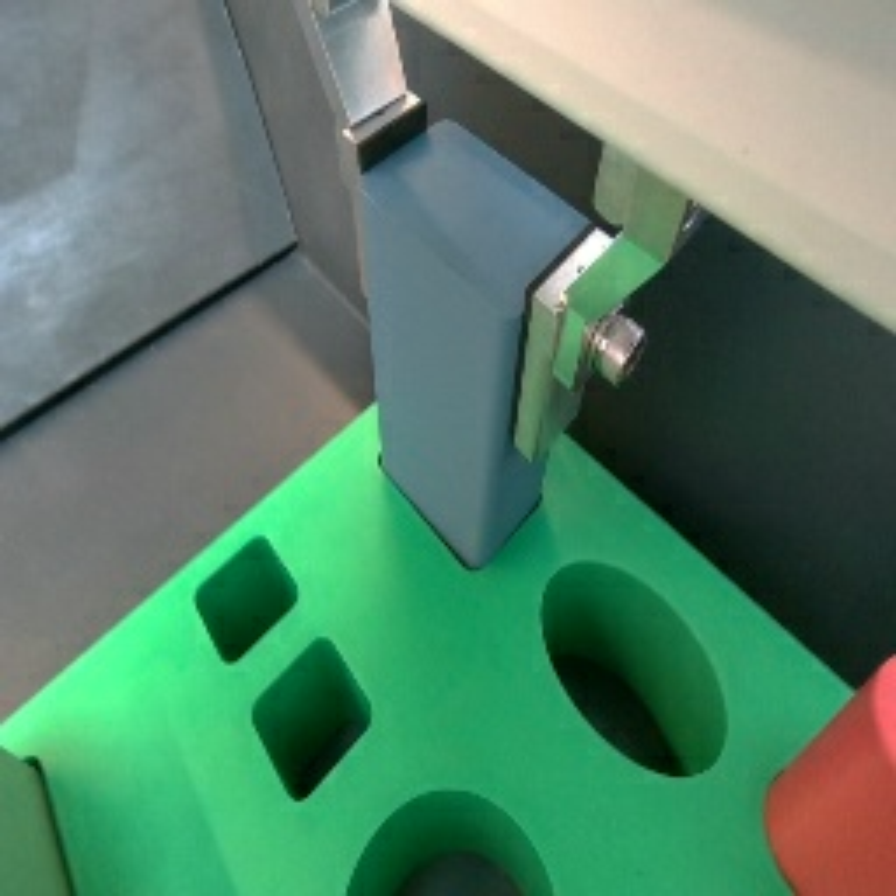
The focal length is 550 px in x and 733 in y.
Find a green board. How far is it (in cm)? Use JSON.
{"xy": [323, 701], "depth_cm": 18.2}
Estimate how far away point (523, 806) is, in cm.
13.9
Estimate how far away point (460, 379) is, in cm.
13.1
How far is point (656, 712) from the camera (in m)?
0.19
